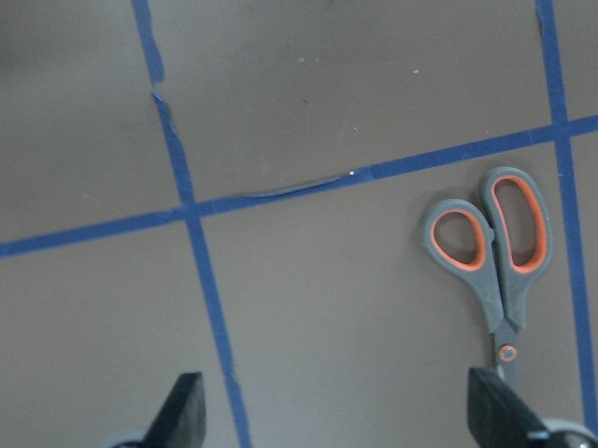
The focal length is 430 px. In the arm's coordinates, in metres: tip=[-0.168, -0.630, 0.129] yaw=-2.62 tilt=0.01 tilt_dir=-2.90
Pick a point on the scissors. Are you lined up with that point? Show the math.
Scissors: pixel (501, 282)
Spot straight below the gripper: (319, 291)
Gap right in the image ≈ 0.119 m
Gap up in the image ≈ 0.005 m
Image right, in the arm's axes = (cos(yaw), sin(yaw)) = (cos(-2.62), sin(-2.62)) = (-0.867, -0.498)
Image up, in the arm's axes = (-sin(yaw), cos(yaw)) = (0.498, -0.867)
Move = gap right × image right + gap up × image up = 0.119 × (-0.867, -0.498) + 0.005 × (0.498, -0.867) = (-0.101, -0.064) m
Goal = tip + move = (-0.168, -0.630) + (-0.101, -0.064) = (-0.269, -0.694) m
Distance to move = √((-0.101)² + (-0.064)²) = 0.120 m
Lined up (within 0.02 m)? 0.120 ≥ 0.02, so no
